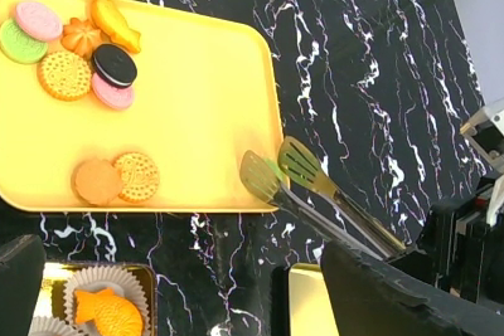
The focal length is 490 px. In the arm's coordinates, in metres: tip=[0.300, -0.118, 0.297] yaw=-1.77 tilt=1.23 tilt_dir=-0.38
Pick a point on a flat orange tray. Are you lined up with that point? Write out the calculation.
Flat orange tray: at (200, 70)
Going straight down, the gripper lands at: (19, 310)
Gap right in the image ≈ 0.160 m
Gap up in the image ≈ 0.260 m
Image right, in the arm's axes = (cos(yaw), sin(yaw)) = (cos(-1.77), sin(-1.77)) = (-0.198, -0.980)
Image up, in the arm's axes = (-sin(yaw), cos(yaw)) = (0.980, -0.198)
Move = gap right × image right + gap up × image up = 0.160 × (-0.198, -0.980) + 0.260 × (0.980, -0.198) = (0.223, -0.208) m
New position = tip + move = (0.300, -0.118) + (0.223, -0.208) = (0.523, -0.326) m
Distance to move = √(0.223² + (-0.208)²) = 0.305 m
Lined up (within 0.02 m)? 0.305 ≥ 0.02, so no
